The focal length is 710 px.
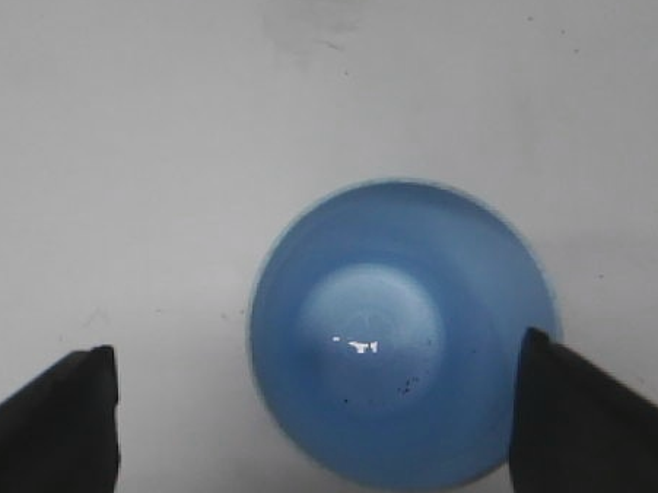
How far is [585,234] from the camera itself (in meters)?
0.261

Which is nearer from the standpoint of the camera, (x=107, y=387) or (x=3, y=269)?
(x=107, y=387)

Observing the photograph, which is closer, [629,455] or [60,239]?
[629,455]

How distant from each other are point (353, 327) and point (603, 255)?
9.4 centimetres

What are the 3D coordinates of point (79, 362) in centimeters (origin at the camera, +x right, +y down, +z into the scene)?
(-3.6, 1.7, 10.3)

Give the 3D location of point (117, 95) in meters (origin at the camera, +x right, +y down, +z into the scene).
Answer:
(-0.078, -0.056, 0.263)

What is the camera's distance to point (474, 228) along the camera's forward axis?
19.7 centimetres

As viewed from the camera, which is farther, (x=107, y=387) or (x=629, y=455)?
(x=107, y=387)

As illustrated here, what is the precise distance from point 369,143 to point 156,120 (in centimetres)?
7.9

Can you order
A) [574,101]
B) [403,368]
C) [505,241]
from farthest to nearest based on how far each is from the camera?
[574,101] → [403,368] → [505,241]

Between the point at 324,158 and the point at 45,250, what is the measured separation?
0.343 feet

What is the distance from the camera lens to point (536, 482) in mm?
108

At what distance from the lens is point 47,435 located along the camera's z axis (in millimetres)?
90

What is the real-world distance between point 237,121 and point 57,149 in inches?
2.59

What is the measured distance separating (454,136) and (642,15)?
3.49 inches

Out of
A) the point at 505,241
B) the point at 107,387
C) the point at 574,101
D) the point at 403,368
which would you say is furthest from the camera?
the point at 574,101

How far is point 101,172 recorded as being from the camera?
258 mm

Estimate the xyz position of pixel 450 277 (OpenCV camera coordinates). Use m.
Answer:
(0.038, 0.010, 0.228)

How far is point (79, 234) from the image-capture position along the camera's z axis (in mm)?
253

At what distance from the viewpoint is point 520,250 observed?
0.616 feet

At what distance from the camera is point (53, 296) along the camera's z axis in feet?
0.818

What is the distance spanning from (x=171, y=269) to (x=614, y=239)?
0.159m

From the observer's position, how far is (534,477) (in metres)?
0.108
